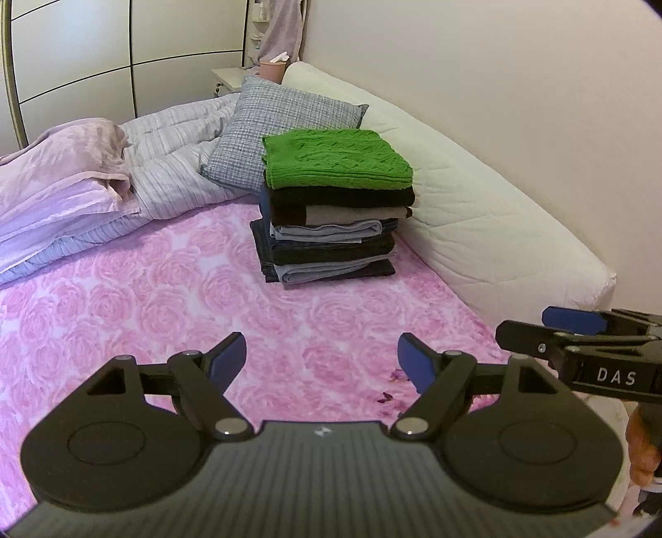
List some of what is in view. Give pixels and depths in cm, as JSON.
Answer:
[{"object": "pink rose-print bedspread", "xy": [166, 290], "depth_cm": 65.6}, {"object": "grey woven cushion", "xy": [281, 124], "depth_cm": 81.9}, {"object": "white quilted bolster", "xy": [497, 224], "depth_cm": 61.9}, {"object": "folded sweater", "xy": [337, 157], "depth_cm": 58.6}]

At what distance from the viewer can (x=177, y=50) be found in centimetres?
155.7

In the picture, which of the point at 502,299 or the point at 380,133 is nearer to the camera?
the point at 502,299

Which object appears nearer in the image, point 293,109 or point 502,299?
point 502,299

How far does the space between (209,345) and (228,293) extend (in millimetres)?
142

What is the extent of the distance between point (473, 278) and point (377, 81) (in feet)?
2.725

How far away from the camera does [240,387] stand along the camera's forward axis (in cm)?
52.4

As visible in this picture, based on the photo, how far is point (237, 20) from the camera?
1635 millimetres

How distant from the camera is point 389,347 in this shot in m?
0.619

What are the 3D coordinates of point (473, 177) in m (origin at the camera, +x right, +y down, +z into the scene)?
(0.374, -0.208, 0.669)

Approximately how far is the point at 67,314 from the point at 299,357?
0.597 metres

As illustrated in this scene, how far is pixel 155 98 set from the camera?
1711mm

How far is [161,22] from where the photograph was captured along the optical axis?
52.69 inches

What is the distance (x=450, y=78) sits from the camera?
74.8cm

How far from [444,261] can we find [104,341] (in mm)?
842

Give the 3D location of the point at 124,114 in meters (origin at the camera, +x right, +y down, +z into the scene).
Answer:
(-1.406, -1.039, 1.625)

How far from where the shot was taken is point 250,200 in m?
0.920
